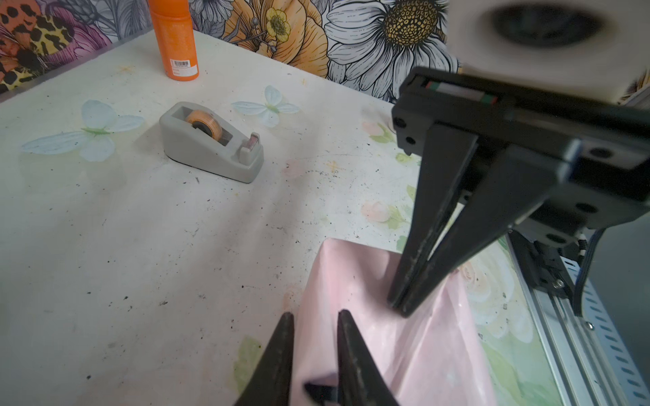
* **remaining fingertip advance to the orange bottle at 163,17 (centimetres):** 33.3
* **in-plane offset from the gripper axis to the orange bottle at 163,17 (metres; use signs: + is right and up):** [-0.210, 0.153]
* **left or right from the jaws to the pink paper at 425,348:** right
